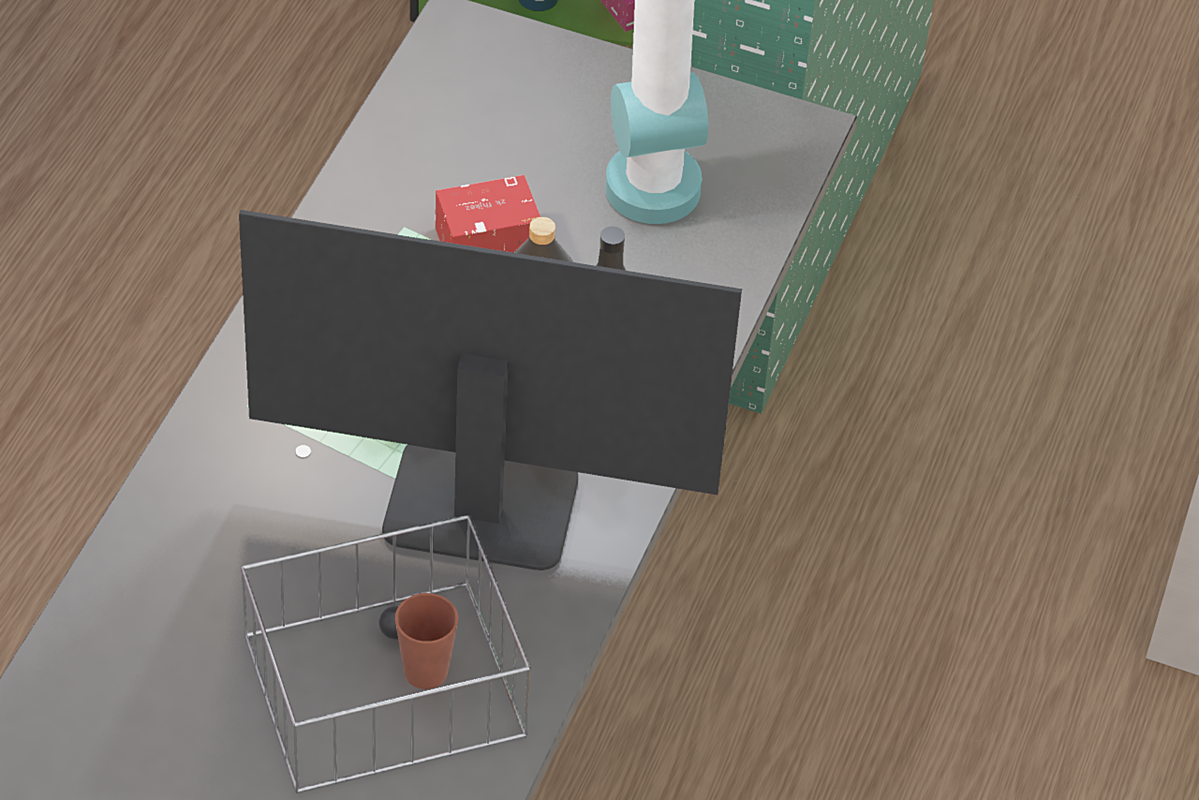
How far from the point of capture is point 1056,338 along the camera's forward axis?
5.508 meters

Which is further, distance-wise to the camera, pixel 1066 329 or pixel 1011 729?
pixel 1066 329

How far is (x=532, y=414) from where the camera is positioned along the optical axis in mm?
3882

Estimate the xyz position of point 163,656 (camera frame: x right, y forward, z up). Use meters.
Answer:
(-0.510, 3.862, -0.300)

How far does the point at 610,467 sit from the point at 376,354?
31.5cm

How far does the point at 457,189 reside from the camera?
4286 millimetres

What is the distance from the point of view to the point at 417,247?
3702mm

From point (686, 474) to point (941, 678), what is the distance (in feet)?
4.074

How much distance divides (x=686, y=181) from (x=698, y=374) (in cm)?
64.3

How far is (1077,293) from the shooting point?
18.302ft

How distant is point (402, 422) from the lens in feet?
12.902

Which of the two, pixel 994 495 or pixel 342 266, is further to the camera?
pixel 994 495

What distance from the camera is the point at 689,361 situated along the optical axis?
3.765m

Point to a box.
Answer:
(486, 214)

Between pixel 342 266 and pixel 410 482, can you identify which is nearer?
pixel 342 266

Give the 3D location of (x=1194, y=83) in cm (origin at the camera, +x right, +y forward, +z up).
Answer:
(107.0, 593.3, 56.8)

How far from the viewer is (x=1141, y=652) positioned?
5.085m

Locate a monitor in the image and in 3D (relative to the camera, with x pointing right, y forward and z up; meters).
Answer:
(486, 375), at (-0.130, 3.803, 0.029)

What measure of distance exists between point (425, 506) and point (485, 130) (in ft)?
2.192
